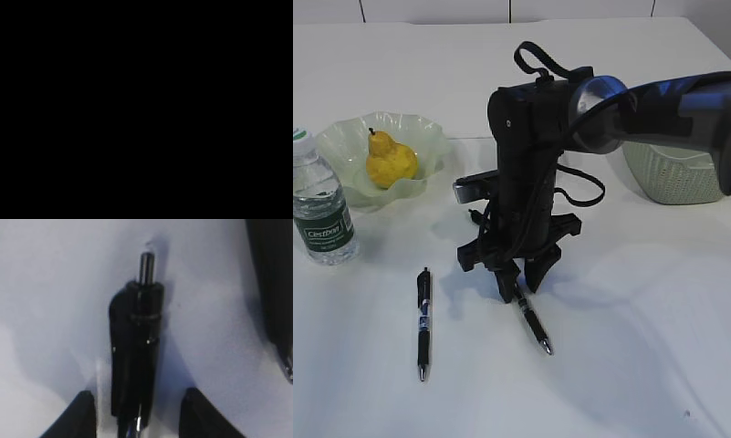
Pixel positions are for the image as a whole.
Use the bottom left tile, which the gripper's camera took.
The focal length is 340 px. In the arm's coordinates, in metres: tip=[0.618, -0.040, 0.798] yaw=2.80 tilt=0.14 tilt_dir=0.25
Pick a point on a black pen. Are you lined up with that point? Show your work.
Black pen: at (136, 384)
Where the gripper would land: (135, 400)
Gap right in the image ~ 0.002 m
Gap up in the image ~ 0.013 m
Image right, in the arm's axes = (cos(yaw), sin(yaw)) = (cos(2.80), sin(2.80)) = (-0.942, 0.335)
Image up, in the arm's axes = (-sin(yaw), cos(yaw)) = (-0.335, -0.942)
Move = gap right * image right + gap up * image up = 0.002 * (-0.942, 0.335) + 0.013 * (-0.335, -0.942) = (-0.006, -0.012) m
Target = tip + move = (0.618, -0.040) + (-0.006, -0.012) = (0.612, -0.052) m
Distance to move = sqrt((-0.006)**2 + (-0.012)**2) = 0.013 m
Lined up (within 0.02 m)? 0.013 < 0.02, so yes
